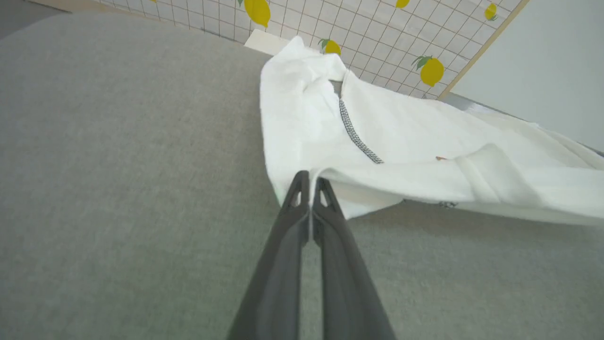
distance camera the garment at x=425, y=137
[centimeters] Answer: 26.1 centimeters.
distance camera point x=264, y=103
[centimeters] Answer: 21.4 centimeters.
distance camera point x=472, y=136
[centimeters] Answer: 28.5 centimeters.
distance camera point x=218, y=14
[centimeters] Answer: 73.1 centimeters.
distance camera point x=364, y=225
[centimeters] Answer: 17.6 centimeters.
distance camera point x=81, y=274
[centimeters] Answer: 11.8 centimeters.
